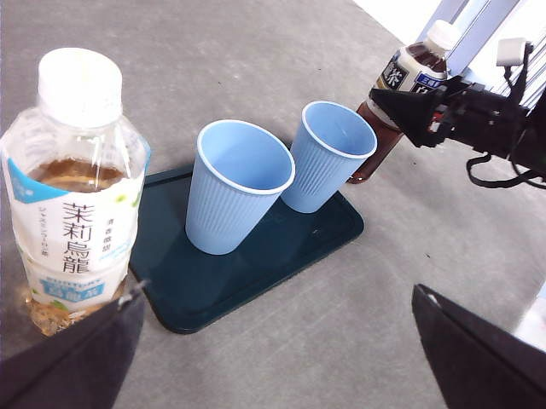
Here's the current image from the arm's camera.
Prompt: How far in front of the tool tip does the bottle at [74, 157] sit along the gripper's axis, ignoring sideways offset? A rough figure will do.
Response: 6 cm

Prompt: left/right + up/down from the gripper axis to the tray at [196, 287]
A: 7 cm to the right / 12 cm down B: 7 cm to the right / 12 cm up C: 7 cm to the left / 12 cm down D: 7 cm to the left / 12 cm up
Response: C: 7 cm to the left / 12 cm down

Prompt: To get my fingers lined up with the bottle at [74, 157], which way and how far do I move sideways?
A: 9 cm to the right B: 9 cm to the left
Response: B: 9 cm to the left

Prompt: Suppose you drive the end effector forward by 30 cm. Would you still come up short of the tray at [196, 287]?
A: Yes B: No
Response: B: No

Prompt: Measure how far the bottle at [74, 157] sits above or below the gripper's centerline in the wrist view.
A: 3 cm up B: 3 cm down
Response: A: 3 cm up

